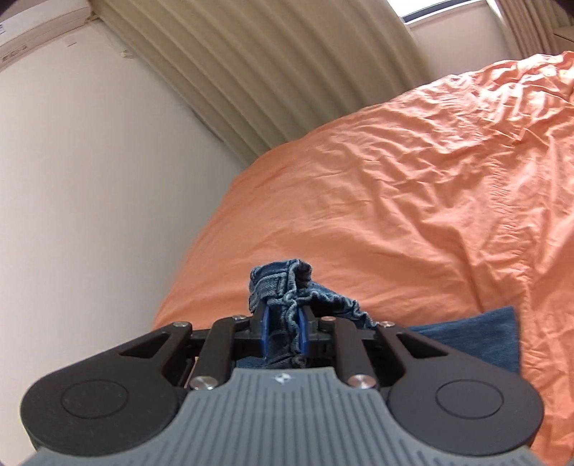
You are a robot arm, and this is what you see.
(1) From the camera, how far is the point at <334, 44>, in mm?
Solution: 1061 mm
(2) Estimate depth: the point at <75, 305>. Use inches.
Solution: 36.6 in
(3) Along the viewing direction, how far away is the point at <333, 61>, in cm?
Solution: 115.6 cm
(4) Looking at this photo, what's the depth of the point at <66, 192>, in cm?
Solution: 98.5 cm
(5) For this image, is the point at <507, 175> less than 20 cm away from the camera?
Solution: no
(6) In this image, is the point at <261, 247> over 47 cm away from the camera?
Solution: yes
